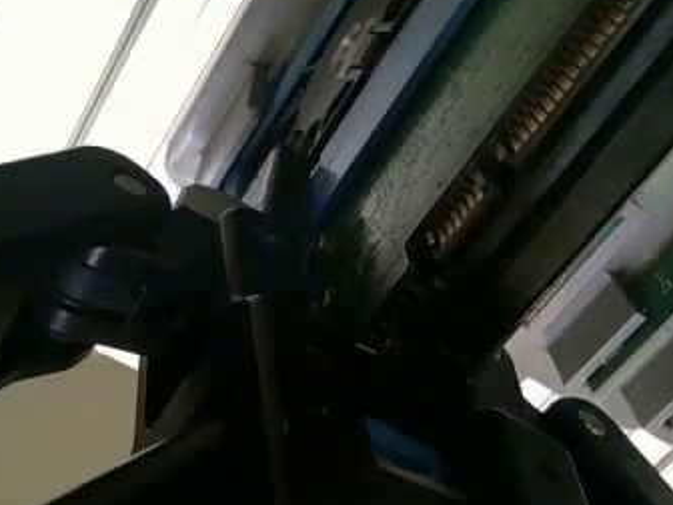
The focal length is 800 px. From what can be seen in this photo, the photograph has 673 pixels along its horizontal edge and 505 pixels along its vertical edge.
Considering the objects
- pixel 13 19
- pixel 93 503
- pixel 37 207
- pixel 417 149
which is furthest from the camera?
pixel 13 19

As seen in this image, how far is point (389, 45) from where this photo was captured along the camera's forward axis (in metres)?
0.14

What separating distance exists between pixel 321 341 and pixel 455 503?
0.082 feet

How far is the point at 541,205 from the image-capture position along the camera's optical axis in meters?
0.10

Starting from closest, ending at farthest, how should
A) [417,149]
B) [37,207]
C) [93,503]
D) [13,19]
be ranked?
[93,503] → [37,207] → [417,149] → [13,19]

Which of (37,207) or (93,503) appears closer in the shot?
(93,503)

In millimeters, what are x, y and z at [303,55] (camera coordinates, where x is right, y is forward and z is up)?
(-9, 205, 51)

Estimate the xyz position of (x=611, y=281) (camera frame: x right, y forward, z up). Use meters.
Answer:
(0.092, 0.270, -0.010)

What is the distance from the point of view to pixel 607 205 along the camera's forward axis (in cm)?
10.1

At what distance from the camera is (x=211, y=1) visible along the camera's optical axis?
0.755ft

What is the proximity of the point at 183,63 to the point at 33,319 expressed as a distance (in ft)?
0.51

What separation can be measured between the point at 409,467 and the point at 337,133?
0.07m

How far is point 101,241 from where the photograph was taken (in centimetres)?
10.1

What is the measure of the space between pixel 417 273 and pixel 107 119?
0.17 metres

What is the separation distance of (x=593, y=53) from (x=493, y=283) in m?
0.03

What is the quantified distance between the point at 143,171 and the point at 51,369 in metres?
0.03

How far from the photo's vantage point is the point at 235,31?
226 mm

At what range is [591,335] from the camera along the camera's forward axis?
0.893 feet

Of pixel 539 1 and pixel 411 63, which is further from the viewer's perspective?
pixel 411 63

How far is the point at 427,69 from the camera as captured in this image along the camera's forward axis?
124 millimetres

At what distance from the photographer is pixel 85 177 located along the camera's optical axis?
0.346 ft

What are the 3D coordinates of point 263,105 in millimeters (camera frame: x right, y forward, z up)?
(-20, 220, 41)

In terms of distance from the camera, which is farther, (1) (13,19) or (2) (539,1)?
(1) (13,19)
